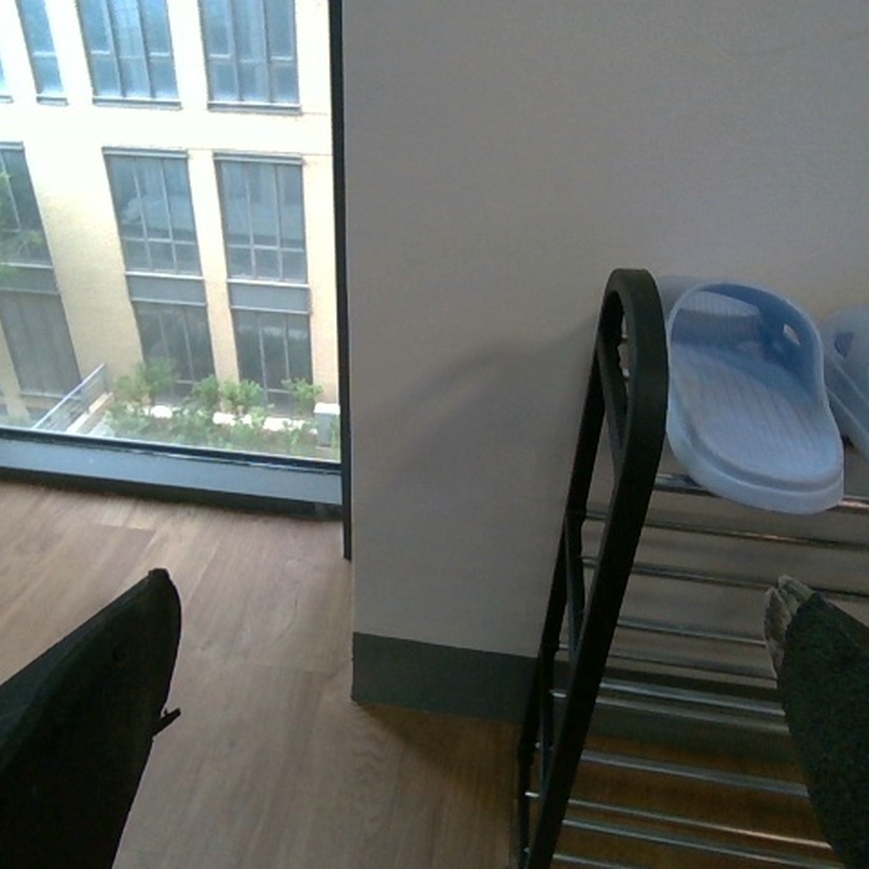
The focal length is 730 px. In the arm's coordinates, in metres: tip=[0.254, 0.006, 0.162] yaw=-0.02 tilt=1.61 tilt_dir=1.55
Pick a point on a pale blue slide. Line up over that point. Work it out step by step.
Pale blue slide: pixel (754, 435)
Going straight down, the gripper lands: below the picture
Error right in the picture ≈ 0.174 m
Error up in the picture ≈ 0.244 m
Picture right, in the arm's axes = (cos(yaw), sin(yaw)) = (cos(-0.02), sin(-0.02)) = (1.000, -0.020)
Picture up, in the arm's axes = (-sin(yaw), cos(yaw)) = (0.020, 1.000)
Move = error right × picture right + error up × picture up = 0.174 × (1.000, -0.020) + 0.244 × (0.020, 1.000) = (0.179, 0.241) m
Goal = tip + move = (0.254, 0.006) + (0.179, 0.241) = (0.433, 0.247) m
Length of the move = √(0.179² + 0.241²) = 0.300 m
Lined up before the move (within 0.02 m)? 0.300 ≥ 0.02, so no
